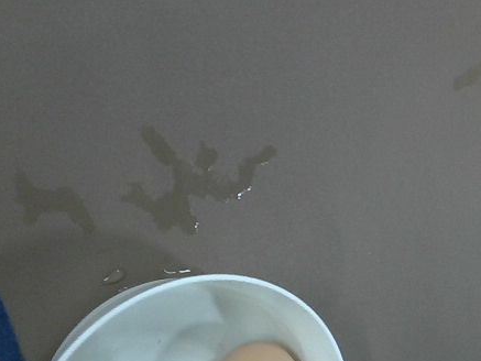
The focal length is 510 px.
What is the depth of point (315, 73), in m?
0.228
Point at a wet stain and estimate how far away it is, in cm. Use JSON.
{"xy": [39, 200], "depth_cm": 18.5}
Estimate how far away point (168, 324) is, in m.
0.205
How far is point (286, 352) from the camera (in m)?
0.209
